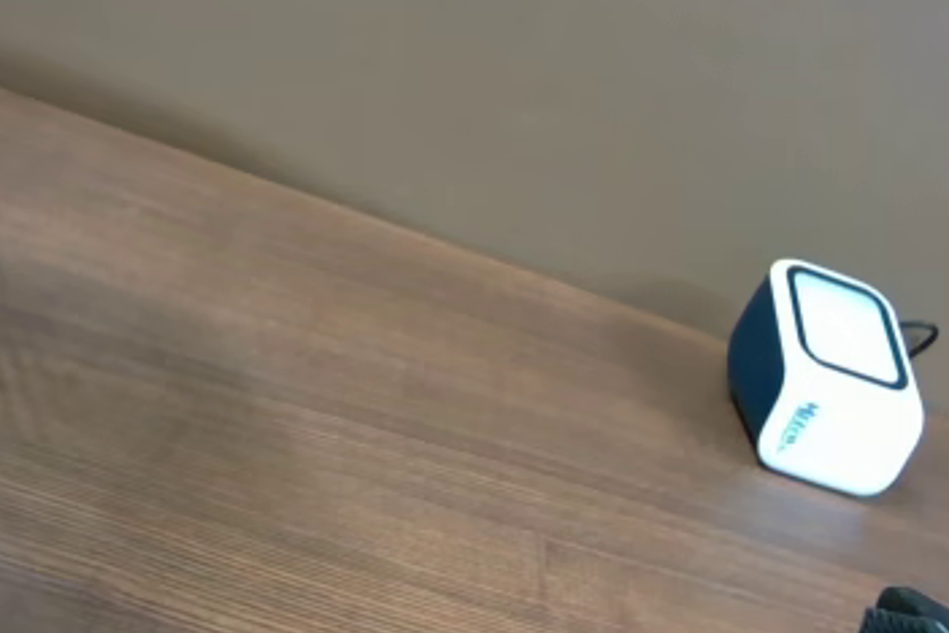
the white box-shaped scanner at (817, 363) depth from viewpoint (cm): 49.2
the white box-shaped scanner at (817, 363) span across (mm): 116
